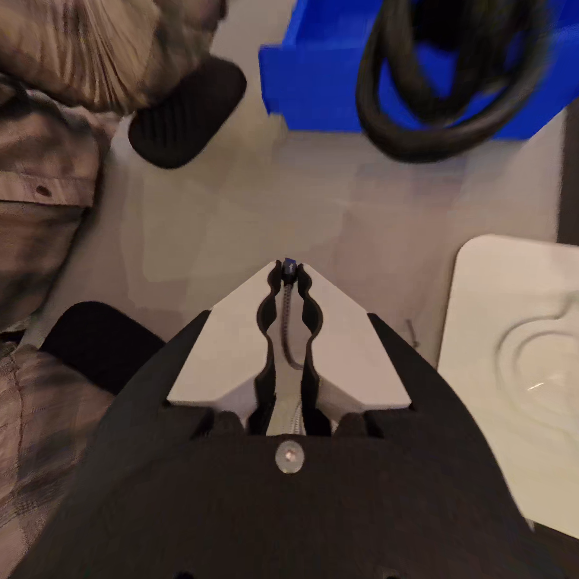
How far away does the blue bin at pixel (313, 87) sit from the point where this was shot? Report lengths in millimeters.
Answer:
248
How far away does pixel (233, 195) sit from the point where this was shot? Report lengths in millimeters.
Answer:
311
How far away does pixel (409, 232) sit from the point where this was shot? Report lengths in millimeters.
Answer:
255
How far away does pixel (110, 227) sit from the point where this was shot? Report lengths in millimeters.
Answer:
339
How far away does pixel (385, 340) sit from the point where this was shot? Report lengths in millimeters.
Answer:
83
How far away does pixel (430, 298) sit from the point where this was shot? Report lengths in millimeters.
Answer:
236
